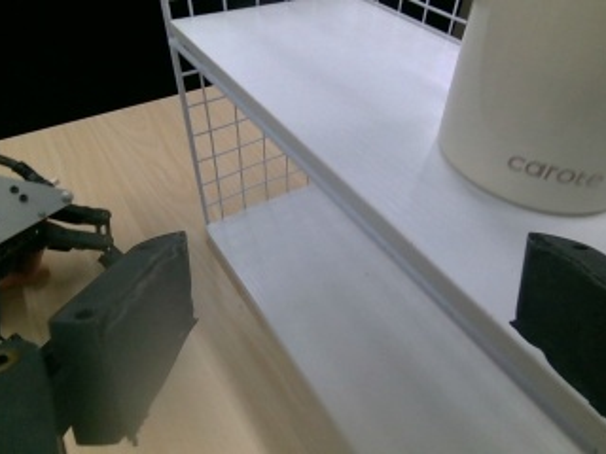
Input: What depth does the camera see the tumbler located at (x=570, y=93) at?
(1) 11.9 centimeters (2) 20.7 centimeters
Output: (1)
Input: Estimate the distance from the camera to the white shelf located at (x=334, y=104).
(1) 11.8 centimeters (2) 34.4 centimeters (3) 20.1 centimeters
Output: (3)
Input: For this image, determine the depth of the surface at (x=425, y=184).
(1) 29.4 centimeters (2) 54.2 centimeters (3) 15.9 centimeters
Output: (3)
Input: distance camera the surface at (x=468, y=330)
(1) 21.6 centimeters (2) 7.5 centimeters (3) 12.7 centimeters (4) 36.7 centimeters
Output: (3)
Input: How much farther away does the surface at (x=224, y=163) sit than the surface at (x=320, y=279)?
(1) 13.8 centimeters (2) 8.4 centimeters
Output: (1)
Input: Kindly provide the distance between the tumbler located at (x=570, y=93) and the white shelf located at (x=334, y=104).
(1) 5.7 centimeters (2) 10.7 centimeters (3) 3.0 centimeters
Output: (2)
